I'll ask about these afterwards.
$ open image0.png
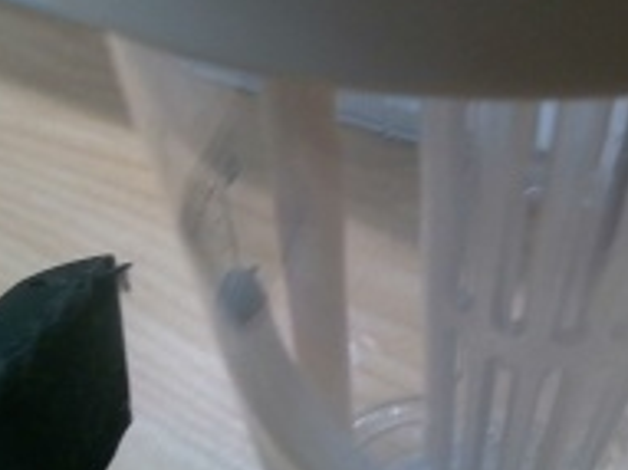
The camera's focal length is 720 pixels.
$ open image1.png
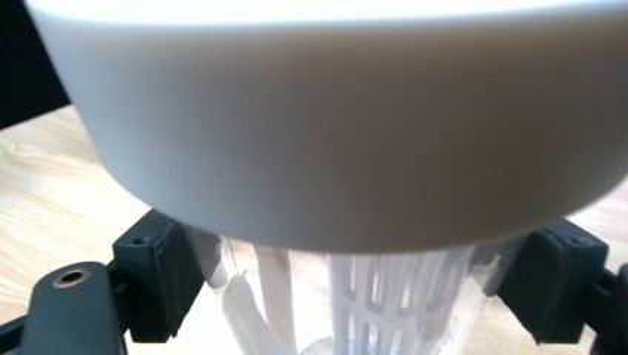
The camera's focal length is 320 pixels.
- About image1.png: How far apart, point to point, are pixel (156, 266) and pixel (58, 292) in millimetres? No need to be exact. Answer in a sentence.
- The actual distance between pixel (156, 266) and pixel (58, 292) is close to 17 mm.
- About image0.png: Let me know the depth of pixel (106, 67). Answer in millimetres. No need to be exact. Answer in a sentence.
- The depth of pixel (106, 67) is 325 mm.
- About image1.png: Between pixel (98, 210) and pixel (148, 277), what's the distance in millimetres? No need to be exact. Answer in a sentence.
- The segment joining pixel (98, 210) and pixel (148, 277) has a length of 274 mm.
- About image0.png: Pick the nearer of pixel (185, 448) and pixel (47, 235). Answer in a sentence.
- Weighing pixel (185, 448) against pixel (47, 235) for camera distance, the nearer is pixel (185, 448).
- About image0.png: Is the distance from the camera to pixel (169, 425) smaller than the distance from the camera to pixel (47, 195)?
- Yes.
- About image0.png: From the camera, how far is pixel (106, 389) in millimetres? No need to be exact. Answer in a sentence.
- From the lens, pixel (106, 389) is about 91 mm away.
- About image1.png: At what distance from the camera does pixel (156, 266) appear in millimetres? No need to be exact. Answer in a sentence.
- The camera is separated from pixel (156, 266) by 68 mm.
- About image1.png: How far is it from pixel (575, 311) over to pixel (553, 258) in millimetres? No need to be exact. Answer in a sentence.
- Between pixel (575, 311) and pixel (553, 258), the distance is 14 mm.
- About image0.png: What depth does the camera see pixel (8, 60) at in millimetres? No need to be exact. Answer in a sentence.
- In camera coordinates, pixel (8, 60) has a depth of 338 mm.
